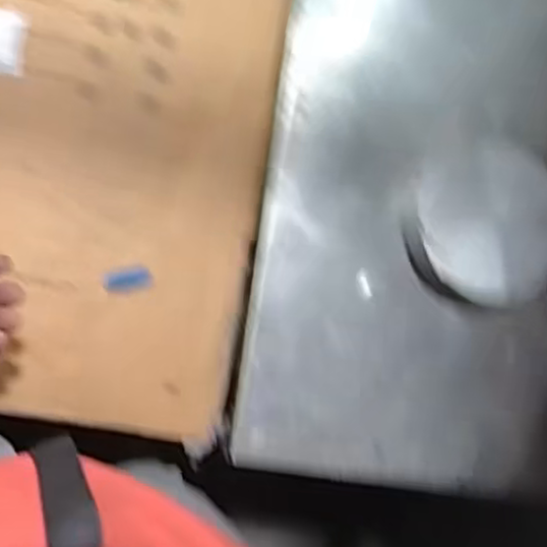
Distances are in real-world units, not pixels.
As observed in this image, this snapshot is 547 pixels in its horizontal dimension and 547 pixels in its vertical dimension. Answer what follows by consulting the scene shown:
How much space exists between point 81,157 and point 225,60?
0.160 metres

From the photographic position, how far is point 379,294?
70.5 cm

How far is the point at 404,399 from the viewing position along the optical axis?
2.342 feet

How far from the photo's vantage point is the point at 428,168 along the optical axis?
68.9cm

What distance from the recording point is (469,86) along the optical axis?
2.332 feet

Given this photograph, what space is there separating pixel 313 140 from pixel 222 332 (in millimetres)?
198

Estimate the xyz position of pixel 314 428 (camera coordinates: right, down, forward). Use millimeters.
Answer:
(34, 141, 685)

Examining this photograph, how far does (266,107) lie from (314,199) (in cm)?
9.6

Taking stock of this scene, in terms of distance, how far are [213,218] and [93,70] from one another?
0.174 meters

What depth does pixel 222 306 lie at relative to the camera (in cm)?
68.6

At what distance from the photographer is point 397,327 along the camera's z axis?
71.0 cm

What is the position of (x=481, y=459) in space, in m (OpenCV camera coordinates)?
(0.192, 0.173, 0.725)

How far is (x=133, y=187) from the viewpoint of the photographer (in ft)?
2.206

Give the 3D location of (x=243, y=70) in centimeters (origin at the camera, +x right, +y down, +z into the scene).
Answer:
(-3.0, -18.8, 67.6)

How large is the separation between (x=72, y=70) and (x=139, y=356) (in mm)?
270

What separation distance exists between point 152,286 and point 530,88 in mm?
397

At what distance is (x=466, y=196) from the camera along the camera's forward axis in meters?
0.688

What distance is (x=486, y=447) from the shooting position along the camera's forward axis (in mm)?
729
